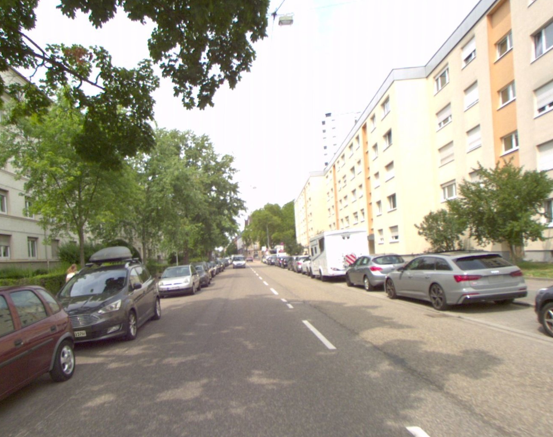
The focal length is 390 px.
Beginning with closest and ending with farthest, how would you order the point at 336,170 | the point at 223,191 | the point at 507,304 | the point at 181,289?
the point at 507,304 → the point at 181,289 → the point at 223,191 → the point at 336,170

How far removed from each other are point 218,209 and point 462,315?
44963 mm

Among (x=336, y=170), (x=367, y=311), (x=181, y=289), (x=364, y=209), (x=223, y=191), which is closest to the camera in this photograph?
(x=367, y=311)

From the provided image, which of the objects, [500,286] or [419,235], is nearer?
[500,286]

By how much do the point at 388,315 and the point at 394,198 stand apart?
26.2 meters

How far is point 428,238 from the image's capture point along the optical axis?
1138 inches

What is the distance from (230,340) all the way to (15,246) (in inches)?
962

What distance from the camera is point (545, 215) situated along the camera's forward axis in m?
17.2

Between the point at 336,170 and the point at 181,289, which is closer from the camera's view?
the point at 181,289

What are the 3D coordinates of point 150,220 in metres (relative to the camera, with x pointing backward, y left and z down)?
(-29.53, 9.91, 0.22)

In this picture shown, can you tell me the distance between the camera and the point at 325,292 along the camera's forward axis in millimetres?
16917

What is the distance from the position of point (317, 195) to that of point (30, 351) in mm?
67095

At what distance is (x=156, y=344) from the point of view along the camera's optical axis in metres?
7.63

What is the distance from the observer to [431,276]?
10.7 m

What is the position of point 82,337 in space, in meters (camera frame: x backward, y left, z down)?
(-6.59, 3.56, 2.16)

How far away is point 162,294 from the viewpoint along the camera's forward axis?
1691 centimetres

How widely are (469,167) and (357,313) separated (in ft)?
67.5

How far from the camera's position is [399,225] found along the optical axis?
33730 millimetres

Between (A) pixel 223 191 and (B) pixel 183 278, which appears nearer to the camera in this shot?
(B) pixel 183 278

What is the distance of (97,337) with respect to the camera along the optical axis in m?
6.72

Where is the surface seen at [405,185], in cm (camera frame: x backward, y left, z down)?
(-3276, -1014, -248)

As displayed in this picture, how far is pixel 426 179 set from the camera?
108 ft

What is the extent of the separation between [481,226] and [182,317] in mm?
14326
